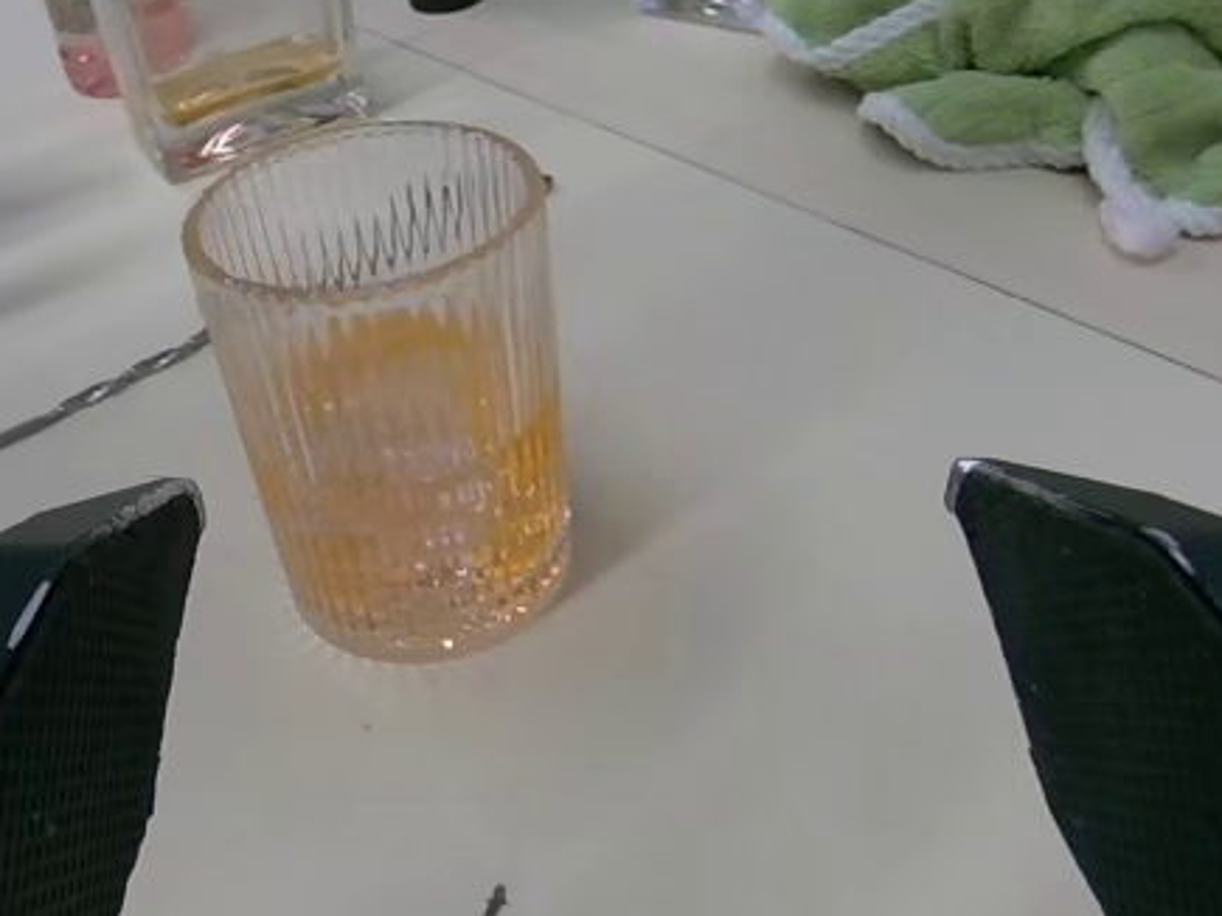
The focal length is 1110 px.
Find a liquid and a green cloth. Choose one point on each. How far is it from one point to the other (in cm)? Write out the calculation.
Liquid: at (419, 509), depth ~ 20.8 cm
Green cloth: at (1074, 37), depth ~ 34.0 cm
Difference across the image ~ 24.1 cm
Depth difference = 34.0 - 20.8 = 13.2 cm
Straight-line distance = sqrt(difference across the image**2 + depth difference**2) = sqrt(24.1**2 + 13.2**2) = 27.5 cm
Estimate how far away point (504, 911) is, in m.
0.187
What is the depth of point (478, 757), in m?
0.212
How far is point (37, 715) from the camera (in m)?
0.067
